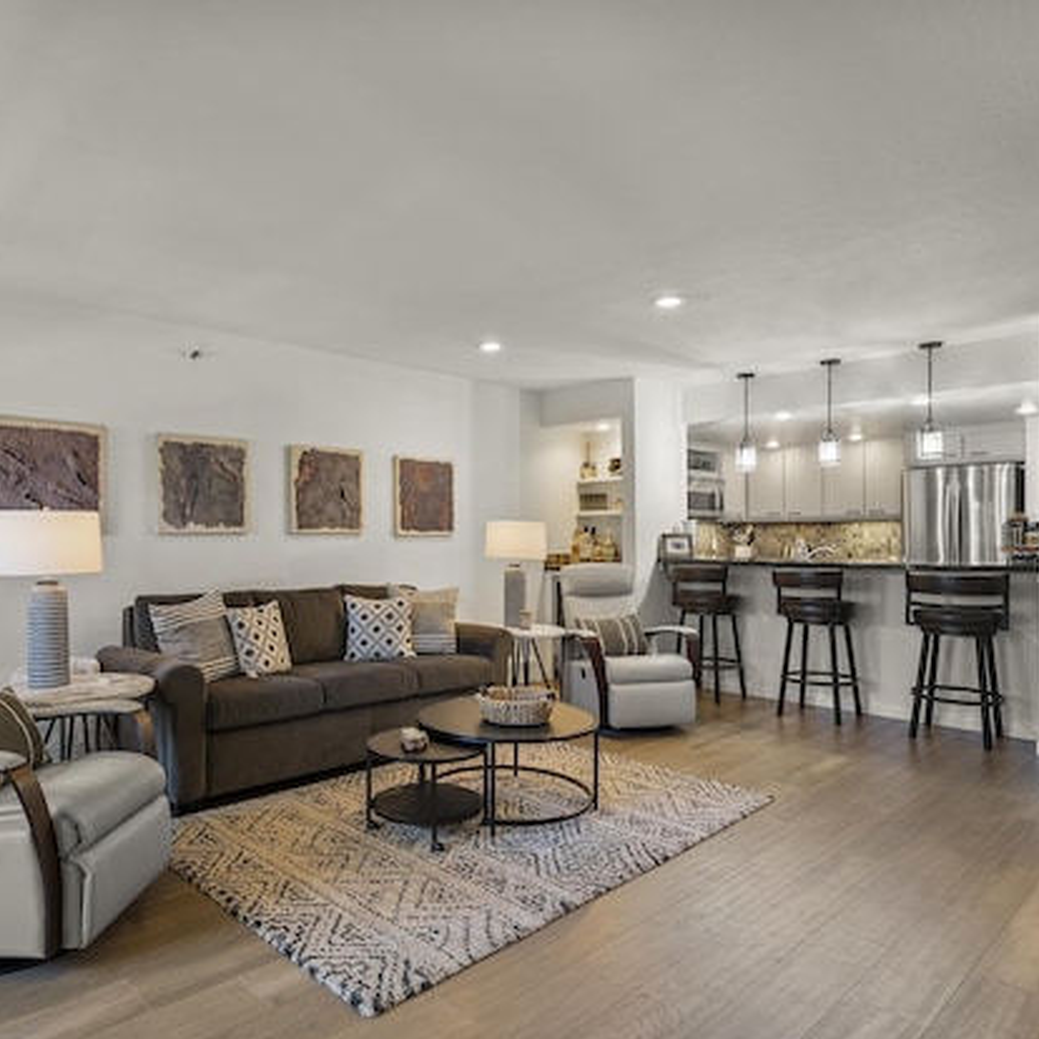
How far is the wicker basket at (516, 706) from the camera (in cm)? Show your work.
Opposite edges: (478, 705), (554, 705)
True size: about 31.5 cm
Size in pixels = 554 - 478 = 76 px
Focal length: about 820 px
Depth = focal length * true size / size in pixels = 820 * 31.5 / 76 = 339.9 cm
